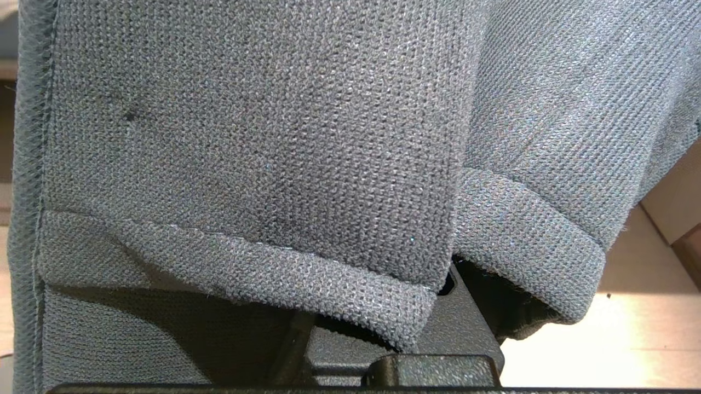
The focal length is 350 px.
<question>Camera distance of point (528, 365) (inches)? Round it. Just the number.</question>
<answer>27</answer>
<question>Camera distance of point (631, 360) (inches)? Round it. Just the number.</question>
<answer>27</answer>
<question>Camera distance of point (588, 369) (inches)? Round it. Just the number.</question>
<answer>27</answer>
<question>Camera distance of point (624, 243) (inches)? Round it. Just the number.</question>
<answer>34</answer>
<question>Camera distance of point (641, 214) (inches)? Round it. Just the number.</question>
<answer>37</answer>
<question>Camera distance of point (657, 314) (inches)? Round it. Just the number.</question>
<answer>30</answer>
